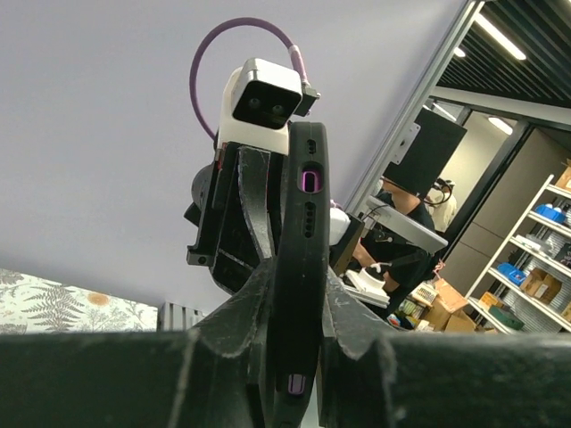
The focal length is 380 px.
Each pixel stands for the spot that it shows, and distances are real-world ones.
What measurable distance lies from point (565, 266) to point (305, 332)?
4.123m

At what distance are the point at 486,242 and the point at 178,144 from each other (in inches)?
166.21

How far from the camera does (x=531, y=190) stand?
403.7 cm

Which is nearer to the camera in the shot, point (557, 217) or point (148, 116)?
point (148, 116)

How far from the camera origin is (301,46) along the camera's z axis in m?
0.757

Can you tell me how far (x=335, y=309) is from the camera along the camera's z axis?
0.301 ft

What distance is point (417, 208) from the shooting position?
113.2 centimetres

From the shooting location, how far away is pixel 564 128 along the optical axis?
3.911 meters

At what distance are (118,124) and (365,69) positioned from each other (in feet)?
1.666

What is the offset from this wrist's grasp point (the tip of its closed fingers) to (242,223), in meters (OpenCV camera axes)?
(-0.035, -0.014, 0.127)

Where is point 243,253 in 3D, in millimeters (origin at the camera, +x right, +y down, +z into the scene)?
(-29, 28, 271)

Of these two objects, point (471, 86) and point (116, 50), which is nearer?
point (116, 50)

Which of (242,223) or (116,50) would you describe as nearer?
(242,223)

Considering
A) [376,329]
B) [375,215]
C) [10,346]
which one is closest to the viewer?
[10,346]

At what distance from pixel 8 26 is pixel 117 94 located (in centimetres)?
18.0

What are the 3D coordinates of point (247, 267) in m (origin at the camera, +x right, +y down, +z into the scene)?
(-0.026, 0.037, 0.264)

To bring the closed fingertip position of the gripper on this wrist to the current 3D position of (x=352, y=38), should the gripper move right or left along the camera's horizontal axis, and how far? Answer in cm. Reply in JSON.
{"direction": "right", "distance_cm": 13.3}

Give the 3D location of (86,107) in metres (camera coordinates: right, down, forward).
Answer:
(-0.359, -0.193, 0.710)

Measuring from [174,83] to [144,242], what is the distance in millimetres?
339

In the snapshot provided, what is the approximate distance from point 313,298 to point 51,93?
0.762 metres

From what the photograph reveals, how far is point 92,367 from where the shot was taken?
33mm

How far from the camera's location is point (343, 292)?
0.341 ft

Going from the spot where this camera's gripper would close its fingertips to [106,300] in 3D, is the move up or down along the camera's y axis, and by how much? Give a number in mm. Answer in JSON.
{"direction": "down", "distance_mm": 158}

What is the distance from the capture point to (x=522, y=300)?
369.2 cm

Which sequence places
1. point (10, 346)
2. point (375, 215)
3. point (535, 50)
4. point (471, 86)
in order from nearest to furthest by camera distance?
point (10, 346) < point (375, 215) < point (535, 50) < point (471, 86)

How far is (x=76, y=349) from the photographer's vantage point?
3.4cm

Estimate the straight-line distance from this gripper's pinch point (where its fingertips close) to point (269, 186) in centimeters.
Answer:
13.2
